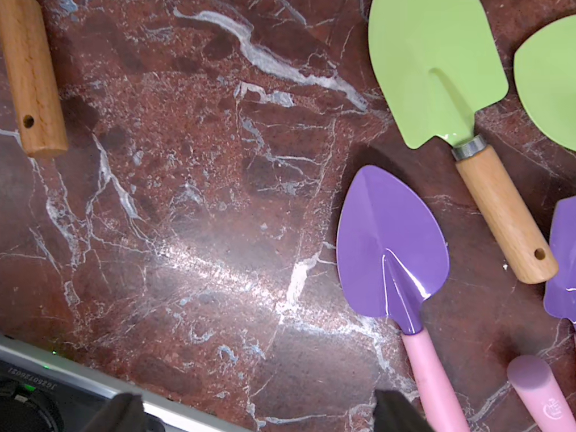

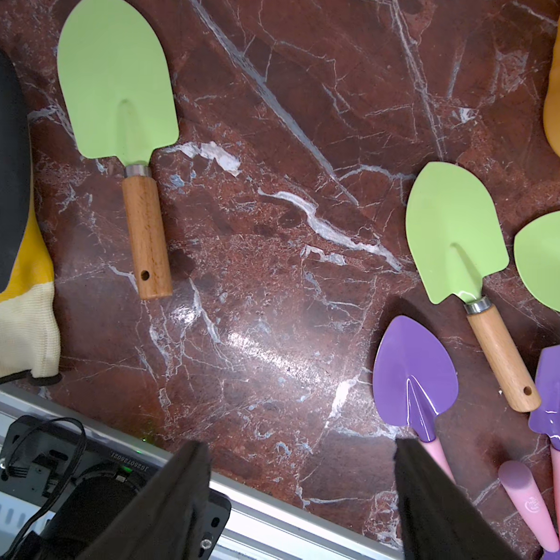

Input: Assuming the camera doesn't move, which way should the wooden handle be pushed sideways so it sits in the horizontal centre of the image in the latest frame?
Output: Right
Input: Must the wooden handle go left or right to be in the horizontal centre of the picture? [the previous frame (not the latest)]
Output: Left
